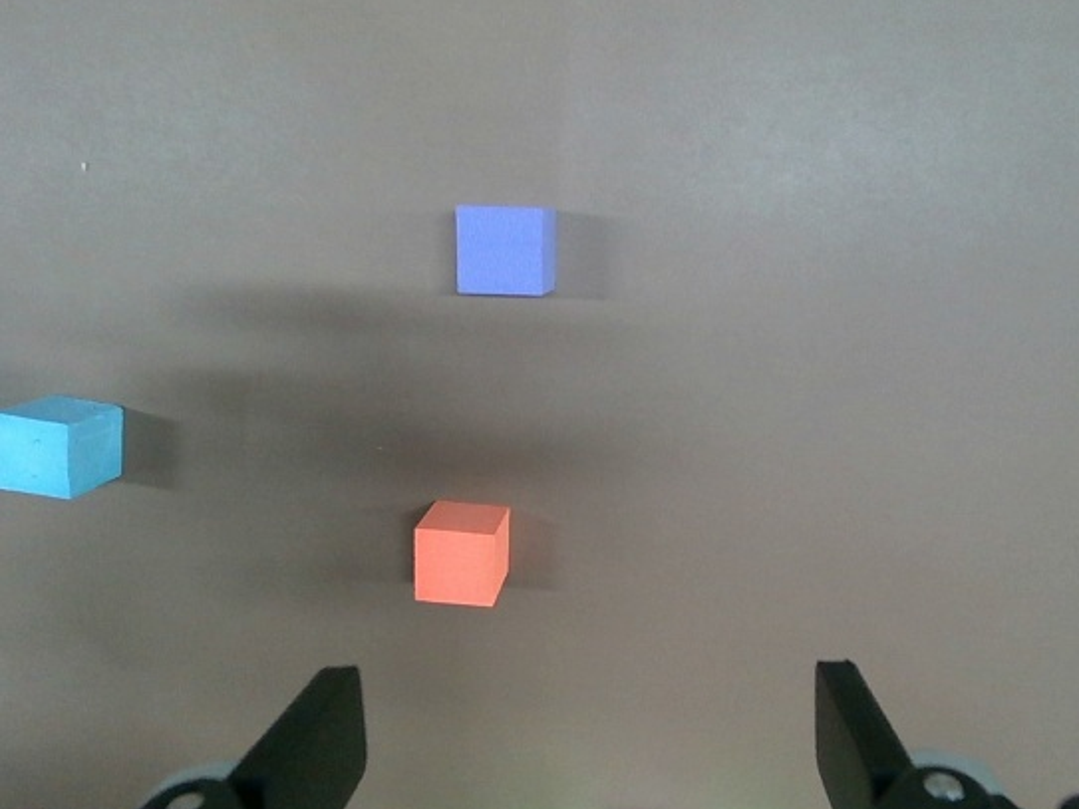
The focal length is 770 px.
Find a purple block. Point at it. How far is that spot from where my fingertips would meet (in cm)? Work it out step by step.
Where the fingertips would meet: at (590, 676), depth ≈ 16.4 cm
Purple block: at (501, 251), depth ≈ 52.8 cm
Ahead = object depth - fingertip depth = 52.8 - 16.4 = 36.4 cm
Right of the fingertips ≈ -8.5 cm
Down from the fingertips ≈ -15.9 cm
Total distance = √(ahead² + right² + down²) = √(36.4² + (-8.5)² + (-15.9)²) = 40.6 cm
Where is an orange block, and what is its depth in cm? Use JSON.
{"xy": [463, 553], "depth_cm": 58.4}
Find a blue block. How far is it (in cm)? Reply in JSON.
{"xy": [58, 446], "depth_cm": 57.1}
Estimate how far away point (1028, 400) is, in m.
0.592
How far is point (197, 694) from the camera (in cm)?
69.1
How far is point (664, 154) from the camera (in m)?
0.562
